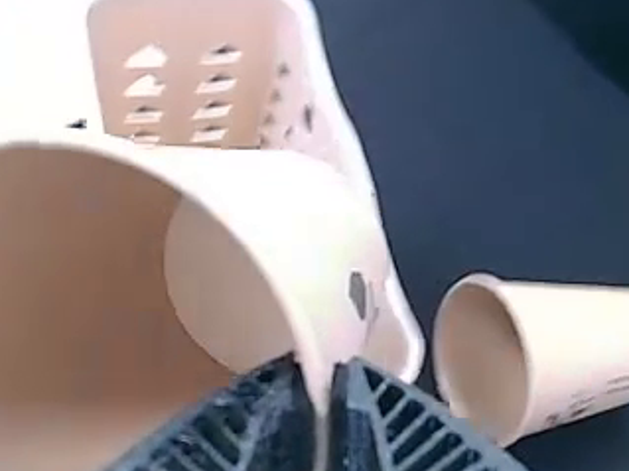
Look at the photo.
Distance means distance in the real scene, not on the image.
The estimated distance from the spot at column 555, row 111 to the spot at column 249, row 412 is 41.1 centimeters.
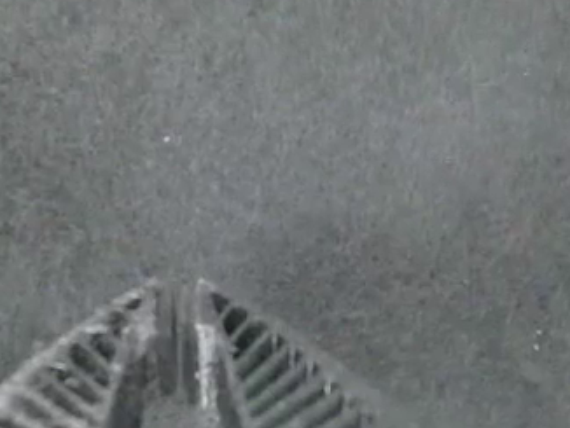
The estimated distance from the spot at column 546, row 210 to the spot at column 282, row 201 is 5.9 centimeters.
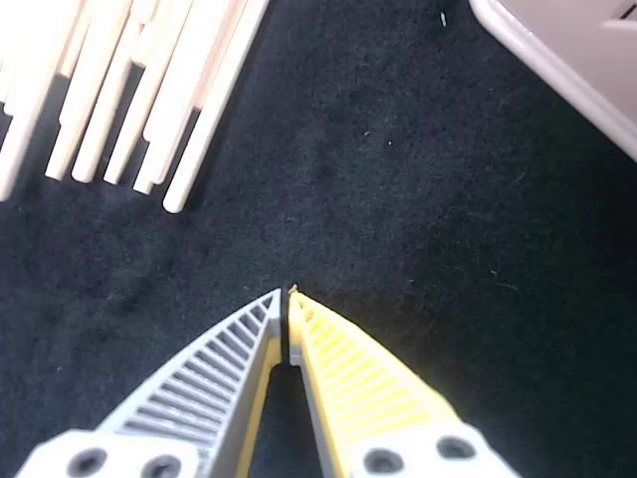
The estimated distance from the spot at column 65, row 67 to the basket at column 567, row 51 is 17.1 centimeters.
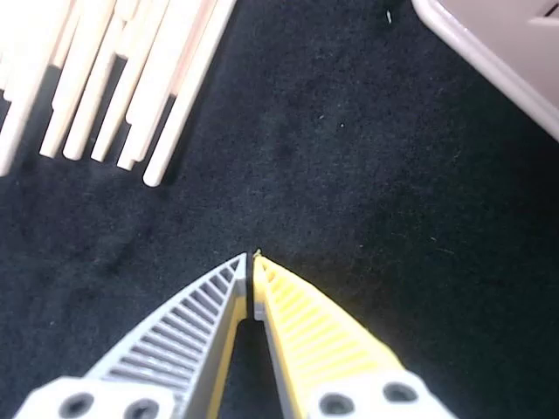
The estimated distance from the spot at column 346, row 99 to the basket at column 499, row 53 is 5.6 centimeters.
